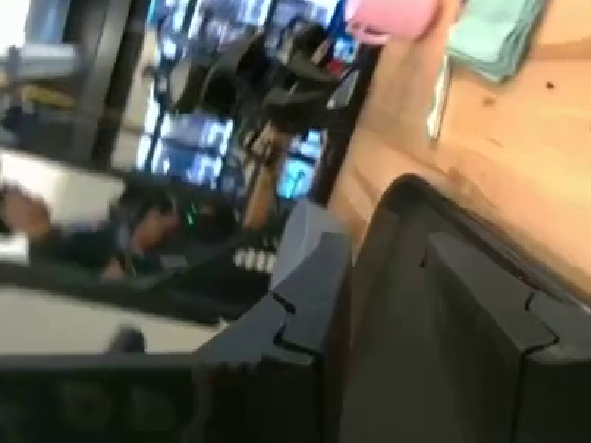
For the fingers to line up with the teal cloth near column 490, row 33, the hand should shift 0.10 m to the right.
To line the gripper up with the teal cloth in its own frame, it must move 0.03 m up.
